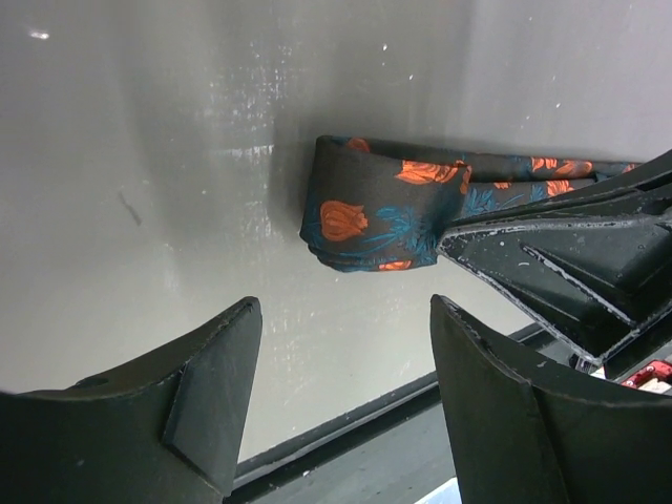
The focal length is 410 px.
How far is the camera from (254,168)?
175mm

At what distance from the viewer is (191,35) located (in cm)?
14.3

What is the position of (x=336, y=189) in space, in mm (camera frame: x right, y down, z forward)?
(-2, -25, 165)

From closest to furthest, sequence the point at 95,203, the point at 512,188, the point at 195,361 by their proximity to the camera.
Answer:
the point at 195,361, the point at 95,203, the point at 512,188

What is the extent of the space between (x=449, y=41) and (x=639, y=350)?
16.1 cm

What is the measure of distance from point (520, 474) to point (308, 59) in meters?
0.160

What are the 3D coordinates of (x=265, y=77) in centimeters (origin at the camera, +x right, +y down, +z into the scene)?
(-3.0, -7.0, 16.2)

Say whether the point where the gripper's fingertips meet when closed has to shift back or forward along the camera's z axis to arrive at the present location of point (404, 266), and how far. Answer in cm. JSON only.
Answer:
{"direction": "forward", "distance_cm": 3.9}

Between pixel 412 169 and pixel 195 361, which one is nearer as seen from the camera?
pixel 195 361

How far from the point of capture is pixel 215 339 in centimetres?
10.1

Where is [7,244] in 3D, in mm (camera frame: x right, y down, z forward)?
(-114, -3, 139)

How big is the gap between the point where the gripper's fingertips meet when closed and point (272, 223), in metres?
0.063

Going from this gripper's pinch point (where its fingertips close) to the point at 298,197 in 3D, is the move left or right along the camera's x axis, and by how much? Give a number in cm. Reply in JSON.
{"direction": "left", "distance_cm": 2.1}

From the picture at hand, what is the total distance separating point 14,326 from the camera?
0.150 meters

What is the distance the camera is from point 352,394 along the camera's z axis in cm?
27.7

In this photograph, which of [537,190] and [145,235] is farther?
[537,190]

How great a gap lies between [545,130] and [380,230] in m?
0.174

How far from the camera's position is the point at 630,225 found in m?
0.138

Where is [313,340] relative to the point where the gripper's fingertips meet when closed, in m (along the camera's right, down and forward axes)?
(-0.017, 0.031, 0.087)

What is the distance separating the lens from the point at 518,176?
26.7 centimetres

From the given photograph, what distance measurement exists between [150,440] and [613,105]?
0.363 metres

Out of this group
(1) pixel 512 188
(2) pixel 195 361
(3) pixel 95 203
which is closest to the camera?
(2) pixel 195 361

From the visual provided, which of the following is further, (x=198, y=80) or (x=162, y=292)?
(x=162, y=292)

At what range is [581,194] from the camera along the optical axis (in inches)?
6.38

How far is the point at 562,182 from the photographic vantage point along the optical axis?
288mm

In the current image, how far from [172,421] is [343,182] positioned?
0.110 m

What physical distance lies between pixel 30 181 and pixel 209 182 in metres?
0.059
